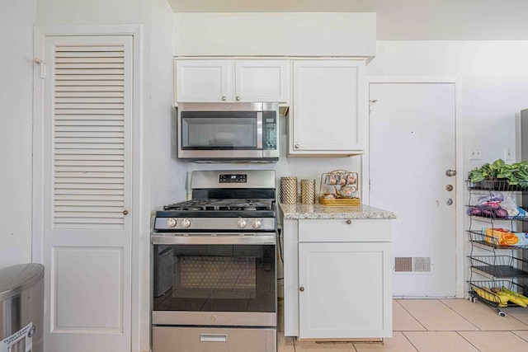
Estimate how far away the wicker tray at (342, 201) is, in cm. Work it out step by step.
Opposite edges: (318, 201), (360, 202)
True size ≈ 31.5 cm
Apparent size = √((360 − 318)² + (202 − 201)²) = 42 px
Focal length ≈ 300 px
Distance = focal length × true size / apparent size = 300 × 31.5 / 42 = 225.0 cm
